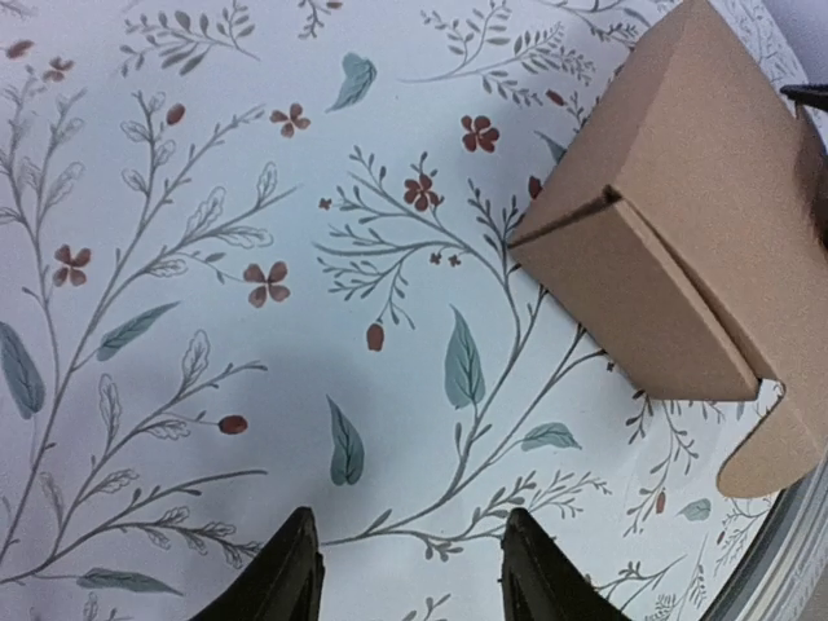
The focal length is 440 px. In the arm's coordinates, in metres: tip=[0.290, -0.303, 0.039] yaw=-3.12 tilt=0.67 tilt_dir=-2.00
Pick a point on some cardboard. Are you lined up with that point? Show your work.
Cardboard: at (668, 233)
Going straight down, the gripper lands at: (374, 494)
Error right in the image ≈ 0.064 m
Error up in the image ≈ 0.072 m
Image right, in the arm's axes = (cos(yaw), sin(yaw)) = (cos(-3.12), sin(-3.12)) = (-1.000, -0.022)
Image up, in the arm's axes = (-sin(yaw), cos(yaw)) = (0.022, -1.000)
Move = error right × image right + error up × image up = 0.064 × (-1.000, -0.022) + 0.072 × (0.022, -1.000) = (-0.062, -0.073) m
New position = tip + move = (0.290, -0.303) + (-0.062, -0.073) = (0.228, -0.376) m
Distance to move = √((-0.062)² + (-0.073)²) = 0.096 m
Lined up (within 0.02 m)? 0.096 ≥ 0.02, so no
